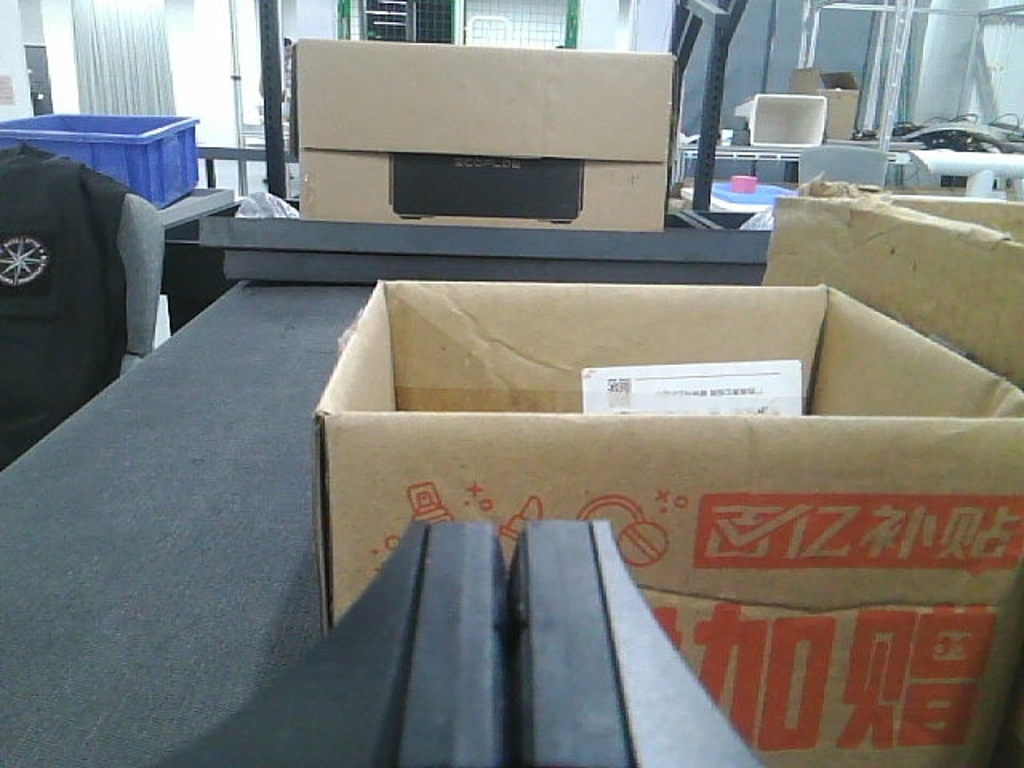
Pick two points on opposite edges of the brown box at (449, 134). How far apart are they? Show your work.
Real span ~ 47.5 cm
Edge pixels: (300, 129), (666, 142)
Span in pixels = sqrt((666 - 300)**2 + (142 - 129)**2) = 366 px
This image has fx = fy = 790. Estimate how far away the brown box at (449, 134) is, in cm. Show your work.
Depth = focal length * real span / span in pixels = 790 * 47.5 / 366 = 102.5 cm
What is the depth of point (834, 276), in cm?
38.3
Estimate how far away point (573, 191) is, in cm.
105.6
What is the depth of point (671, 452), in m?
0.215
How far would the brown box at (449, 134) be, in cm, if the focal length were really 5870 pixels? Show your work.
Depth = focal length * real span / span in pixels = 5870 * 47.5 / 366 = 761.8 cm
